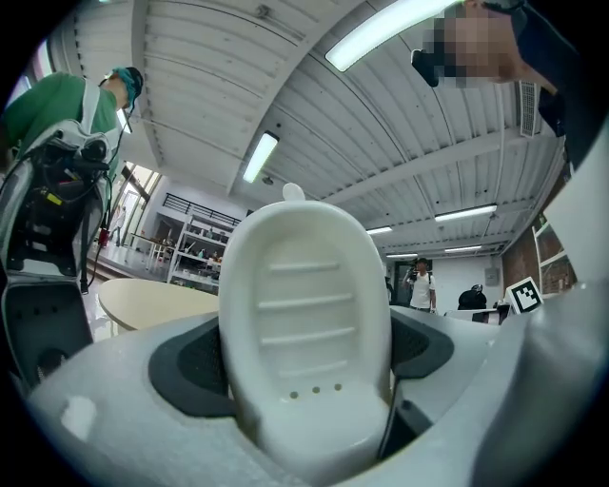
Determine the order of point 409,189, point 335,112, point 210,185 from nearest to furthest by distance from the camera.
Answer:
1. point 335,112
2. point 409,189
3. point 210,185

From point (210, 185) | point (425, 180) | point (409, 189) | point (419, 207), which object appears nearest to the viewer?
point (425, 180)

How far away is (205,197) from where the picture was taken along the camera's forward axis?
585.9 centimetres

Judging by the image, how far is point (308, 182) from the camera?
2.552 meters

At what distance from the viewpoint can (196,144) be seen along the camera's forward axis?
180.1 centimetres

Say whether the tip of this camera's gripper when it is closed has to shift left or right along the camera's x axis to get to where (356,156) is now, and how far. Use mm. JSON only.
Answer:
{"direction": "right", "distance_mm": 697}

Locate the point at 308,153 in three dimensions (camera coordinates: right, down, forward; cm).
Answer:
(4.4, -126.2, 190.2)

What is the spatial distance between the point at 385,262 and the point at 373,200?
3.400 m

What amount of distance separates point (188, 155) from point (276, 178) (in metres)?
1.814

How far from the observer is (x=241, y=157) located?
188.7 centimetres

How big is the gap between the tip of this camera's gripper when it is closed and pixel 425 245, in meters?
5.454

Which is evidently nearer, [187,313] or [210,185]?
[187,313]

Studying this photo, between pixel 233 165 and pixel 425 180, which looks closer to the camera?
pixel 425 180

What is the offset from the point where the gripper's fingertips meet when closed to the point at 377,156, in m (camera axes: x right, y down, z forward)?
(0.966, -1.196, 1.563)

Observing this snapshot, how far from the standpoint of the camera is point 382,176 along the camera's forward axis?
1.904 metres

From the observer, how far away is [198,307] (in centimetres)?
80.9

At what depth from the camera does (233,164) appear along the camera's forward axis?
89.83 inches

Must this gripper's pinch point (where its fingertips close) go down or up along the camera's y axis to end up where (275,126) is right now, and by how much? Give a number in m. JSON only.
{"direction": "up", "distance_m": 1.500}

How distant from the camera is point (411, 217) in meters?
2.839

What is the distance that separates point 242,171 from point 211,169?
732 millimetres

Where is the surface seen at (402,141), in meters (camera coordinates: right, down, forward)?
(1.172, -1.207, 1.343)

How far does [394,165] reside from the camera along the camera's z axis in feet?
5.699

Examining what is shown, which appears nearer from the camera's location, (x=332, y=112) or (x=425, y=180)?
(x=332, y=112)

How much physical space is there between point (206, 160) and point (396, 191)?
3.543 metres

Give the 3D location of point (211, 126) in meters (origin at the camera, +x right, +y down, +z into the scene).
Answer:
(-1.342, -1.619, 1.505)

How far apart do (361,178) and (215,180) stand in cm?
305.3

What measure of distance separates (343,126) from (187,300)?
2.278 m
